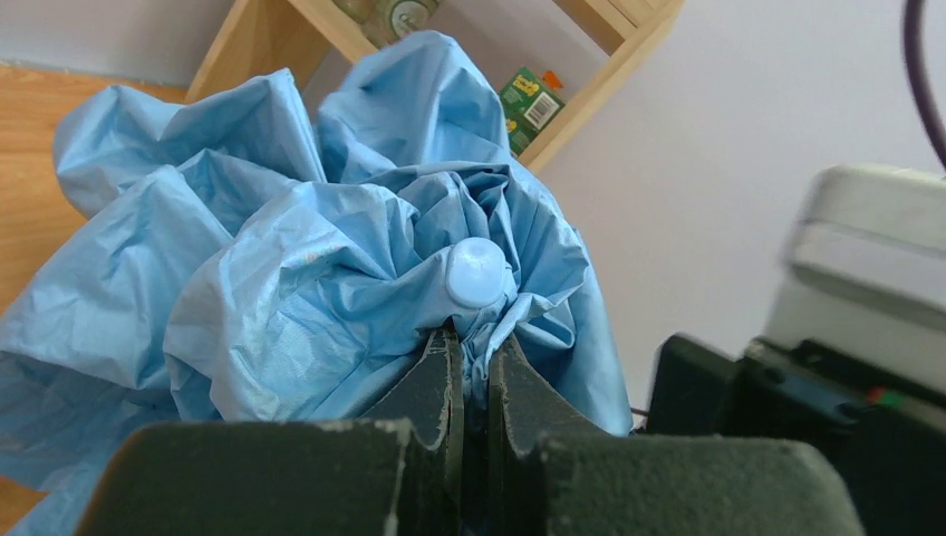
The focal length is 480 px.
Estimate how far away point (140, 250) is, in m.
0.15
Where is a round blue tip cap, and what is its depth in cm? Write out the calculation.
Pixel: (478, 259)
Opposite edges: (446, 268), (502, 276)
Span in the image = sqrt((502 - 446)^2 + (276 - 268)^2) = 57 px
Physical span ≈ 1.4 cm
Depth = focal length * physical span / span in the image = 480 * 1.4 / 57 = 11.8 cm
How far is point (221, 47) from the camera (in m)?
0.61
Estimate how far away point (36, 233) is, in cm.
37.1
